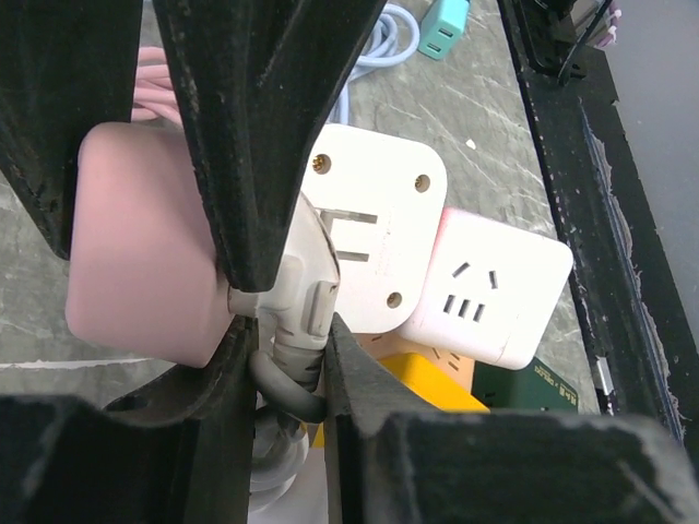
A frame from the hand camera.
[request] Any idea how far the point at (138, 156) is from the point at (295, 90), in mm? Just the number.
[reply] 28
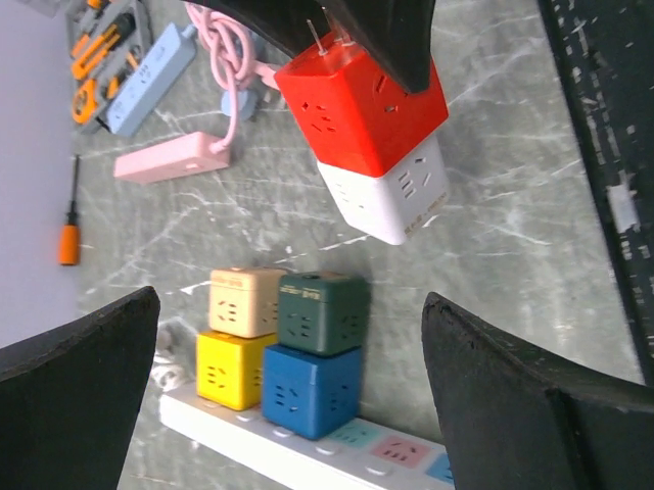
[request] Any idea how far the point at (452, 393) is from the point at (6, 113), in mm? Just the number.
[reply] 810
